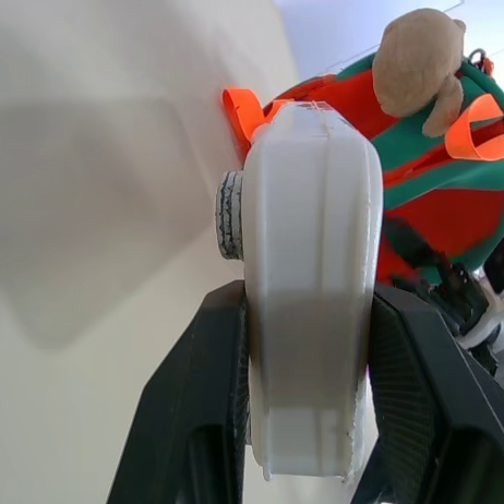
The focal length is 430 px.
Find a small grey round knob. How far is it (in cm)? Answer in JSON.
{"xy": [227, 212], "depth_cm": 10.0}
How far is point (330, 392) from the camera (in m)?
0.093
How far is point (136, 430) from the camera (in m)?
0.064
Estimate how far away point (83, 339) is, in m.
0.156
